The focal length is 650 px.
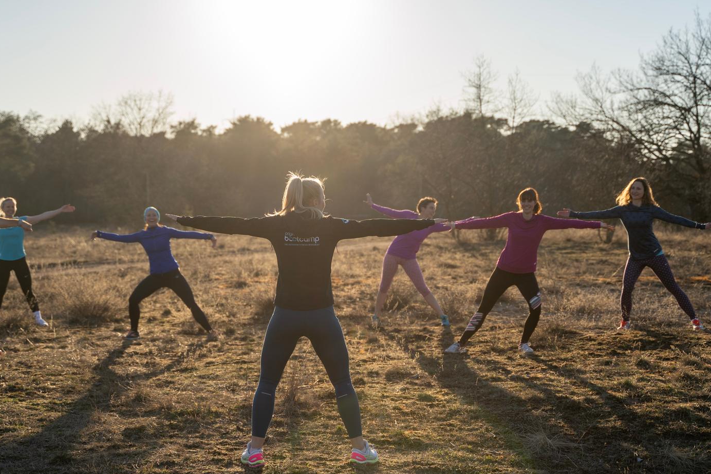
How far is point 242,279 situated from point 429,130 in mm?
20801

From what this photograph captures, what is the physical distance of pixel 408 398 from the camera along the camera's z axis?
21.1 feet

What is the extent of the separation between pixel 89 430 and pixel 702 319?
8.26 meters

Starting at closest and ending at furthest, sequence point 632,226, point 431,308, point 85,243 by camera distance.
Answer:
1. point 632,226
2. point 431,308
3. point 85,243

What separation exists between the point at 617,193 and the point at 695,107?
974 cm

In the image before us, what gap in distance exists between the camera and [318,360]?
8025 millimetres

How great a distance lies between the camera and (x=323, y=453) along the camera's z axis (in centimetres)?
504

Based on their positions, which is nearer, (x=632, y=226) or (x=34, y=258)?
(x=632, y=226)

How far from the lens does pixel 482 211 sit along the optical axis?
2754 cm

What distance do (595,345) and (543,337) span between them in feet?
2.15

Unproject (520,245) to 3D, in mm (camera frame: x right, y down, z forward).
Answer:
(1870, 97, 7466)

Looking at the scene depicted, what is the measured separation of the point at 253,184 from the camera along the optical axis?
53.1 metres

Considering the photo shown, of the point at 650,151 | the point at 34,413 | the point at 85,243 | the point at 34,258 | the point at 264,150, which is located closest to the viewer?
the point at 34,413

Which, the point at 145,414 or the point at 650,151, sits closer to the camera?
the point at 145,414

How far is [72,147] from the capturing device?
45.7m

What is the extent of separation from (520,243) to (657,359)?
200 centimetres

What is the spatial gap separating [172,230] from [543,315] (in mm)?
5805

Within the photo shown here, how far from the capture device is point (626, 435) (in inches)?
206

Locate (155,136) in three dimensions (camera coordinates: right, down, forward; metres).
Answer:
(-14.22, -7.10, 46.36)

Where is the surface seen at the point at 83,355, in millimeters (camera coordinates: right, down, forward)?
(-3464, 1511, 8188)

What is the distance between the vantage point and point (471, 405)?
6156mm

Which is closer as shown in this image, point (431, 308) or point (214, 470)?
point (214, 470)

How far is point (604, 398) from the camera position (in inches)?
242
